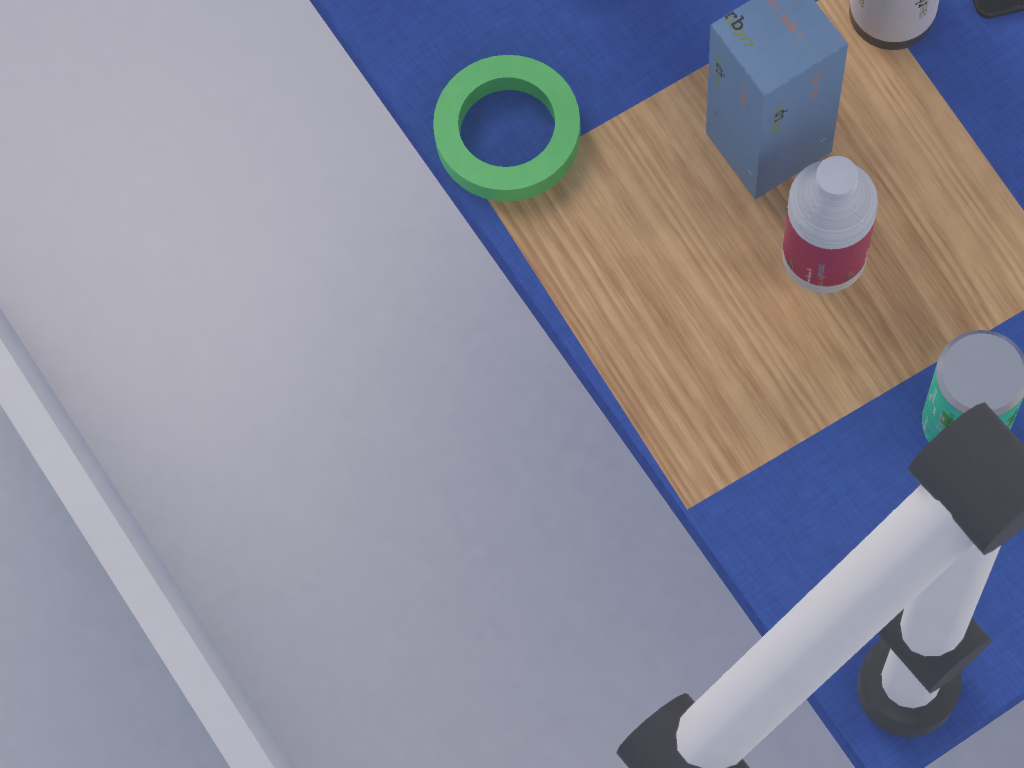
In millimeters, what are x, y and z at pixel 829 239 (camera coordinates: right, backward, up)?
(232, -2026, 106)

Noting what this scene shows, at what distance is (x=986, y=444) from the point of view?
4.802 feet

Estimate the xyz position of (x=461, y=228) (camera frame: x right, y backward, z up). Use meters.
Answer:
(-0.056, -3.074, 0.172)

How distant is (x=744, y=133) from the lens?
2075 millimetres

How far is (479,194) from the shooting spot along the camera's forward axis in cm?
216.6

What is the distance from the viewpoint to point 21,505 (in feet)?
9.841

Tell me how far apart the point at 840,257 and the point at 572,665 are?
95.6 centimetres

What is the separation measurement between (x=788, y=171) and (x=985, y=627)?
38.3 centimetres

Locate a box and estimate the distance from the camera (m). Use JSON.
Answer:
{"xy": [774, 89], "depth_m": 1.972}

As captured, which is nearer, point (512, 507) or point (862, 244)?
point (862, 244)

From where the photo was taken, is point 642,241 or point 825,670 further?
point 642,241

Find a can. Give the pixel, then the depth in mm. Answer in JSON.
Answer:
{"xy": [975, 380], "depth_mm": 1976}

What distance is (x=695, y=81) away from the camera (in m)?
2.192

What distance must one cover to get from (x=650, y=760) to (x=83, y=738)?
1.408m

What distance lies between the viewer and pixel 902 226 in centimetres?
214.5

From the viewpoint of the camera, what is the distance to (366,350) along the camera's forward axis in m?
3.035

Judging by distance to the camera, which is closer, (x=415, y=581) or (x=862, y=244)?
(x=862, y=244)

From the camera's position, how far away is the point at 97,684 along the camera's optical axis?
9.624ft

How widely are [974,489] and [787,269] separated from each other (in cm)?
68.9
